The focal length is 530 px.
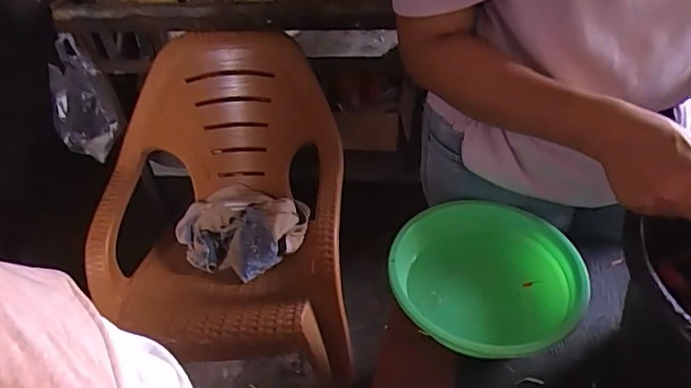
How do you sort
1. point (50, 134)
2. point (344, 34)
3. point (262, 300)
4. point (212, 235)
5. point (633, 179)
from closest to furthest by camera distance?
point (633, 179) → point (262, 300) → point (212, 235) → point (50, 134) → point (344, 34)

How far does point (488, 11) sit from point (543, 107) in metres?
0.138

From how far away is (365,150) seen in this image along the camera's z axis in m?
1.558

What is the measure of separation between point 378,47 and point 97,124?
4.291 ft

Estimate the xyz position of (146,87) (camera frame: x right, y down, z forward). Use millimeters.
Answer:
(-527, -281, 1401)

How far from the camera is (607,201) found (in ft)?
2.270

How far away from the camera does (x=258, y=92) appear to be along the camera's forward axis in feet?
4.410

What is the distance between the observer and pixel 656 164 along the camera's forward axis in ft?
1.540

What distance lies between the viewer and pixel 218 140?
141.1 cm

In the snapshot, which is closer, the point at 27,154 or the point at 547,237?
the point at 547,237

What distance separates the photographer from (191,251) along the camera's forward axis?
1310mm

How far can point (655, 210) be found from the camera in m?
0.476

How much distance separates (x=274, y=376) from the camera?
1.451 m

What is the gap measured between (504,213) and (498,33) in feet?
0.746

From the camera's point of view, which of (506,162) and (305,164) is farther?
(305,164)

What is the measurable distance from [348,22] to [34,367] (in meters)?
1.133

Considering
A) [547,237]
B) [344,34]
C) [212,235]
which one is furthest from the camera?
[344,34]

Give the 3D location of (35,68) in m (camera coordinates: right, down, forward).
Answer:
(-0.862, -0.349, 1.474)

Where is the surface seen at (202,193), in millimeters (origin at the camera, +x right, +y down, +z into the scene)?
(-389, -2, 1442)

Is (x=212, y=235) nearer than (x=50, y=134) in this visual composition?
Yes

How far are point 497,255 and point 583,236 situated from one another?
17.1 centimetres

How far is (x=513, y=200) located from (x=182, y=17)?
0.921 m

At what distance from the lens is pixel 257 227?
4.126 ft
